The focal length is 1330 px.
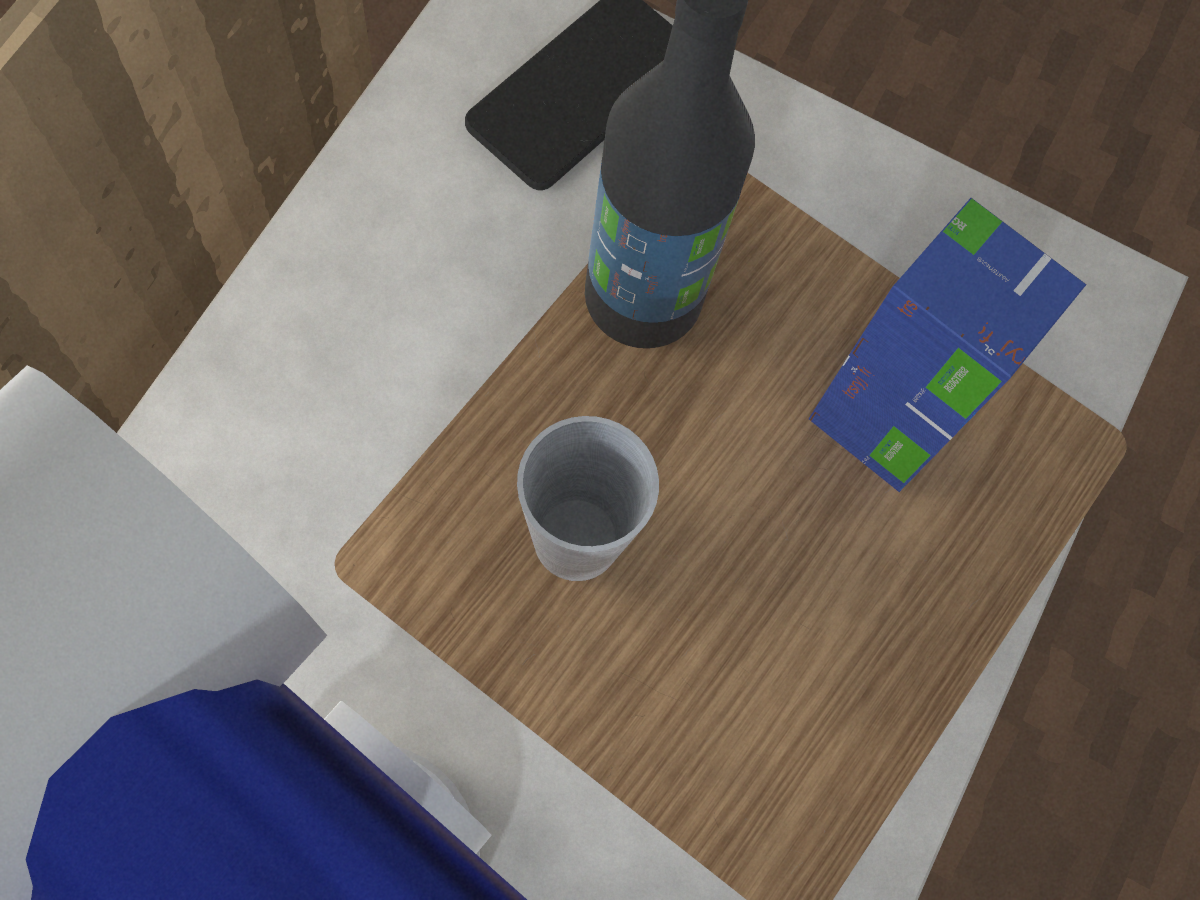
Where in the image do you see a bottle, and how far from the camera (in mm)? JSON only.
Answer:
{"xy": [670, 182], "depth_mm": 653}

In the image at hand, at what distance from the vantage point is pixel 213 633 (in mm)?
277

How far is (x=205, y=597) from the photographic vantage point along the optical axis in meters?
0.273

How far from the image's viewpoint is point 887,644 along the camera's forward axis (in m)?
0.787

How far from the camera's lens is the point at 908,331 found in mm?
670

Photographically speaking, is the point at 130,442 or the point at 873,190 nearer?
the point at 130,442

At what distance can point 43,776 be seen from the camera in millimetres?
261

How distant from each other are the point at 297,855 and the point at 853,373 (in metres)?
0.532

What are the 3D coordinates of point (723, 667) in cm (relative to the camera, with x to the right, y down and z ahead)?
(7.2, 12.7, 77.6)

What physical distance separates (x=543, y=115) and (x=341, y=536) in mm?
309

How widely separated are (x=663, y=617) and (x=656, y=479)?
125 millimetres

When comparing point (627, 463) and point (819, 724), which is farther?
point (819, 724)

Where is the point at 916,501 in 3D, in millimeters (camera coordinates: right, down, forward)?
(194, 32, 817)

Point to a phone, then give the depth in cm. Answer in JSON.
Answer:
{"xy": [569, 91], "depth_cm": 88.4}

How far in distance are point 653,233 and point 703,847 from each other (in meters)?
0.340

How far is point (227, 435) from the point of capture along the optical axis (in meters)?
0.800

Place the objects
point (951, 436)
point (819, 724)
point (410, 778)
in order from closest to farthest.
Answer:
point (410, 778) < point (951, 436) < point (819, 724)

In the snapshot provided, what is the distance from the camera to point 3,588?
0.854 feet

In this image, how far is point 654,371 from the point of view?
83.3 centimetres
